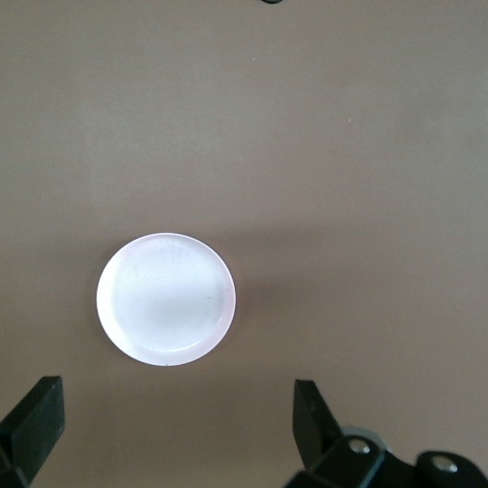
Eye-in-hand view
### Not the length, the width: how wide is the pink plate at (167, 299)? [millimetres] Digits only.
188

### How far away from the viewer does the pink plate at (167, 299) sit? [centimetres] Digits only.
54.4

